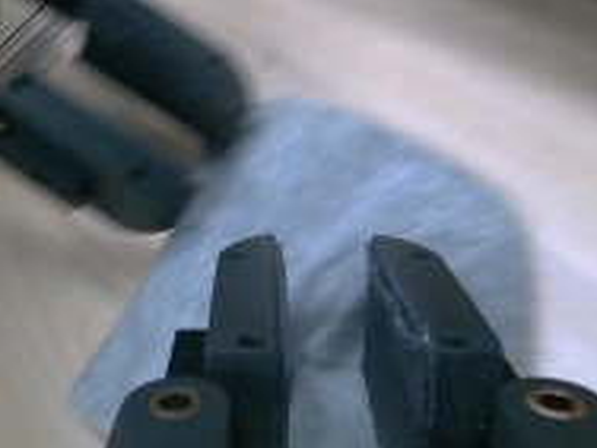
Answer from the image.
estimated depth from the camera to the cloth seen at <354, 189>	12.5 centimetres.
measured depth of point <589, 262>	12.6 centimetres.
